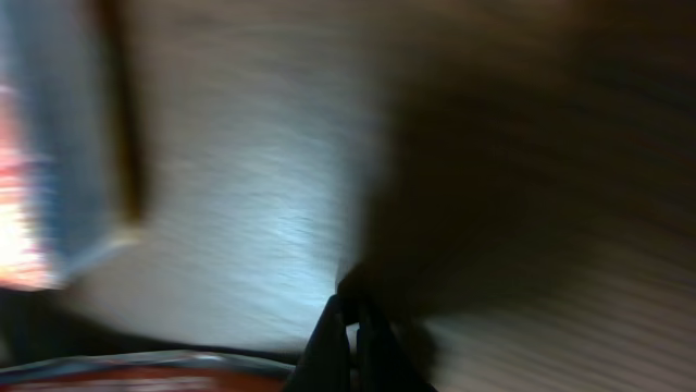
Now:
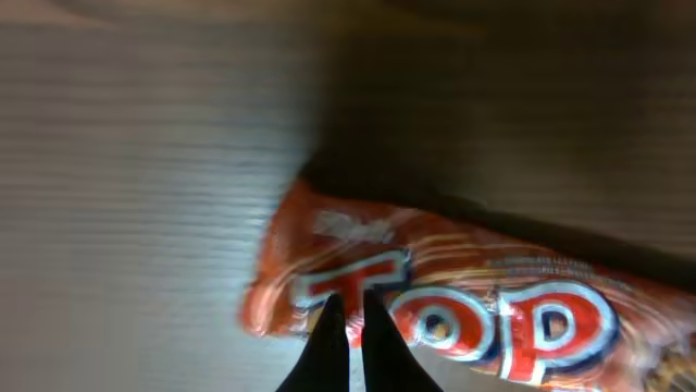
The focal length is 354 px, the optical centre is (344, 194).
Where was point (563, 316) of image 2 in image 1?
out of view
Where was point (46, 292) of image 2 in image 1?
[168, 300]
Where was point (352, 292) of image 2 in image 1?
moved
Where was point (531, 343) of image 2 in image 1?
out of view
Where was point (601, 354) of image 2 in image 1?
out of view
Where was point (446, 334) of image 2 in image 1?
out of view
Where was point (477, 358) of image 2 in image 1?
out of view
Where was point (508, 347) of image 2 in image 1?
out of view
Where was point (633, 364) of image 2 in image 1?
out of view
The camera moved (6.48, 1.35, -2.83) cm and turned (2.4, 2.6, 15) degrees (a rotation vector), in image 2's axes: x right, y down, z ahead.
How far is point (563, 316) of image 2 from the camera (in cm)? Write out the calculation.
In image 1: out of view, so can't triangulate
Estimated depth ≈ 10.4 cm
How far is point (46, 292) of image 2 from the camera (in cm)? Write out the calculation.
In image 1: (168, 300)
Lens distortion: small
With the camera's turn undone = (168, 300) rotated by (-2.4, -2.6, -15) degrees = (182, 365)
Parallax in x = 182 − 46 = 136 px
Pixels from centre = 182 − 344 = -162 px
Depth = (focal length × move right − pixels from centre × move ahead) / parallax = (354 × 6.48 − (-162) × (-2.83)) / 136 = (2293.92 − 458.46) / 136 = 1835.46 / 136 = 13.5 cm
